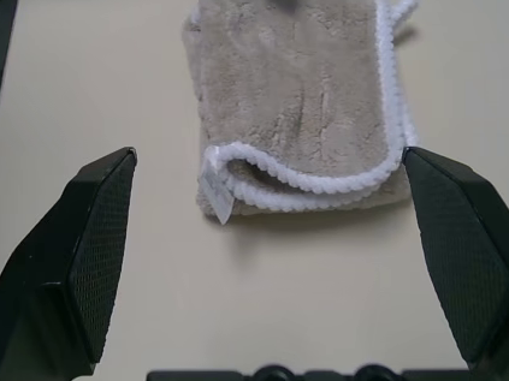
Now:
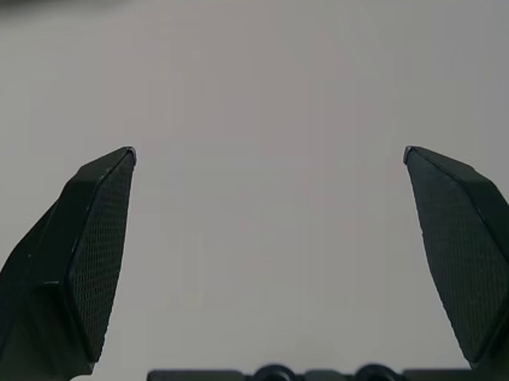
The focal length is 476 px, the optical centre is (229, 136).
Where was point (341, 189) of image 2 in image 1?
[448, 102]
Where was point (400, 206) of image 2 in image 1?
[500, 132]
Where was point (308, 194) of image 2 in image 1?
[415, 98]
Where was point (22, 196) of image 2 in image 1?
[157, 33]
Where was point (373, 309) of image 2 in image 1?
hidden
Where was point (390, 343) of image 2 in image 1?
hidden
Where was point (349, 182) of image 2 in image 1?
[458, 97]
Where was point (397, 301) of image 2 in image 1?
hidden
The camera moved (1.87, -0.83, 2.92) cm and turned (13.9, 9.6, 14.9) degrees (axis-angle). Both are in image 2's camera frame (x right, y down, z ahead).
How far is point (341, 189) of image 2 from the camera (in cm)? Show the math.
Same point in image 1: (448, 102)
Lens distortion: small
Without the rotation = (448, 102) rotated by (-13.9, -9.6, -14.9) degrees = (358, 173)
Shift in x = 358 - 341 = 17 px
Pixels from centre = 358 - 229 = 129 px
Depth = (focal length * move right - pixels from centre * move ahead) / shift = (476 * 1.87 - 129 * 2.92) / 17 = (890.12 - 376.68) / 17 = 513.44 / 17 = 30.2 cm
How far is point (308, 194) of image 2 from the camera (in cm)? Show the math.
Same point in image 1: (415, 98)
Lens distortion: small
Without the rotation = (415, 98) rotated by (-13.9, -9.6, -14.9) degrees = (328, 178)
Shift in x = 328 - 308 = 20 px
Pixels from centre = 328 - 229 = 99 px
Depth = (focal length * move right - pixels from centre * move ahead) / shift = (476 * 1.87 - 99 * 2.92) / 20 = (890.12 - 289.08) / 20 = 601.04 / 20 = 30.1 cm
